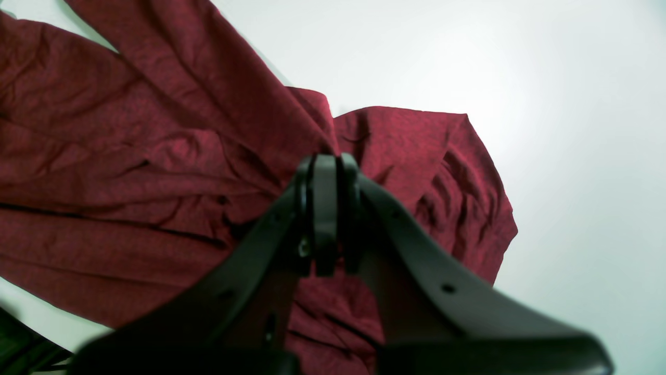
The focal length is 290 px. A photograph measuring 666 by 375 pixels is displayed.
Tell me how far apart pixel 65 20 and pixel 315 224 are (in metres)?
0.247

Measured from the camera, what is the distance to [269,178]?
0.192 metres

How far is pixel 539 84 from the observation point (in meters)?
0.262

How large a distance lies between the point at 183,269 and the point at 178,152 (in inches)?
3.10

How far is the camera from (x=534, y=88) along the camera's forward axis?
26.2 centimetres

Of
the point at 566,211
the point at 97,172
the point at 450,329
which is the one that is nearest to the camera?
the point at 450,329

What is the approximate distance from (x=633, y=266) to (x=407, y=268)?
379mm

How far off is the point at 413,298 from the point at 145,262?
0.205 meters

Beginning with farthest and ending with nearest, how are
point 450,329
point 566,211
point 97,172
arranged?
point 566,211 → point 97,172 → point 450,329

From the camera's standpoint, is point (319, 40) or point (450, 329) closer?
point (450, 329)

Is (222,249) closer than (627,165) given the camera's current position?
Yes

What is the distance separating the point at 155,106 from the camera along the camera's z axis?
191mm

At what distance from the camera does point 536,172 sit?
26.7 centimetres

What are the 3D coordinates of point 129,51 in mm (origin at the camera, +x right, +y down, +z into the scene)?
(-144, -95, 198)

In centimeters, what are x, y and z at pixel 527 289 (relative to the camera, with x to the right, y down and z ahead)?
(18.5, 9.8, 27.3)

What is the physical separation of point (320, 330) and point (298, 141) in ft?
0.477

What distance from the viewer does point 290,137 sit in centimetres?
18.7

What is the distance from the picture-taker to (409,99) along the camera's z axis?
9.54 inches

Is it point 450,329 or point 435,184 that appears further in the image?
point 435,184

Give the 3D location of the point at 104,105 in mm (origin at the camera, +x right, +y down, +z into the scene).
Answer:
(-161, -57, 197)

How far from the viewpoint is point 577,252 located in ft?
0.920

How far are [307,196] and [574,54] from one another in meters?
0.321

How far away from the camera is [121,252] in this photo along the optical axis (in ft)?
0.650
